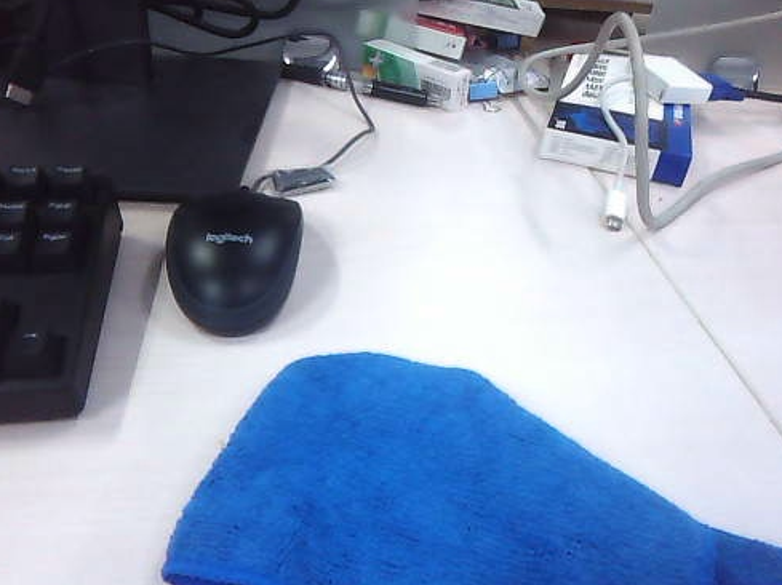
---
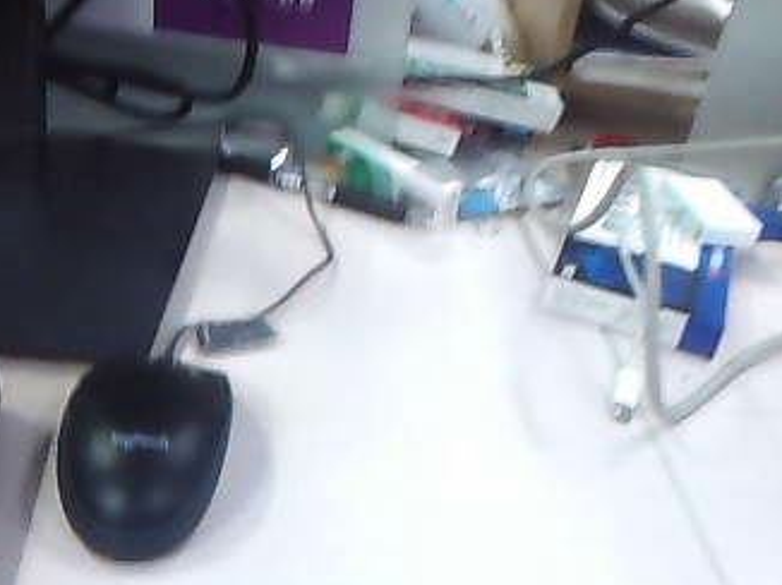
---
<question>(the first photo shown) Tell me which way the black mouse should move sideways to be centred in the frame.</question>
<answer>right</answer>
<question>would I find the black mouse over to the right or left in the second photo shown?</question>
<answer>left</answer>
